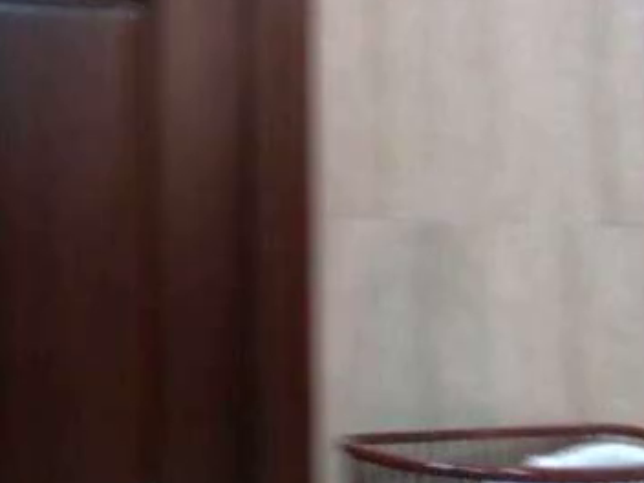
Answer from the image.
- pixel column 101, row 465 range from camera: 0.688 m
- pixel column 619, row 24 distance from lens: 0.816 m
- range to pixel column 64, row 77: 0.719 m
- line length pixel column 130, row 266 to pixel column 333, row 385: 0.272 m
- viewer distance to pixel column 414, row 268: 0.713 m
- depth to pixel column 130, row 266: 0.717 m
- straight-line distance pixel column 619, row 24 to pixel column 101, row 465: 0.778 m
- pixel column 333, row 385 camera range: 0.686 m
